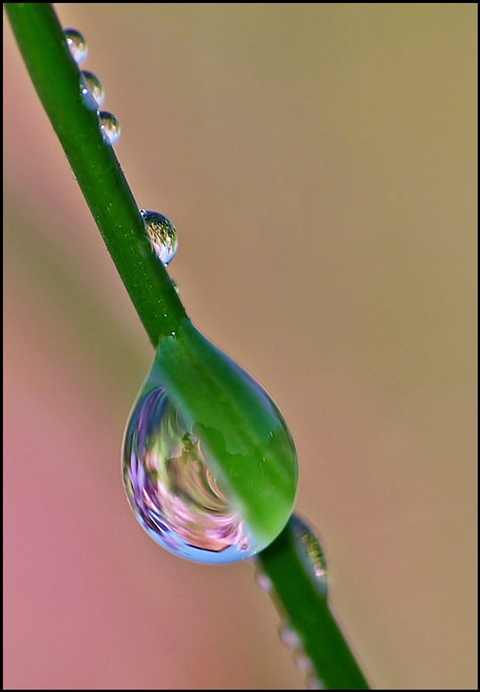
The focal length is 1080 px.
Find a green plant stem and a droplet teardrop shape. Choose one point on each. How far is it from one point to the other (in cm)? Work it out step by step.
Green plant stem: at (158, 298), depth ≈ 1.7 cm
Droplet teardrop shape: at (208, 454), depth ≈ 1.9 cm
Difference across the image ≈ 0.3 cm
Depth difference = 1.9 - 1.7 = 0.2 cm
Straight-line distance = sqrt(difference across the image^2 + depth difference^2) = sqrt(0.3^2 + 0.2^2) = 0.4 cm
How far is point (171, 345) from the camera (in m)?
0.018
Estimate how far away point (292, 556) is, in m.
0.019
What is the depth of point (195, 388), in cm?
1.8
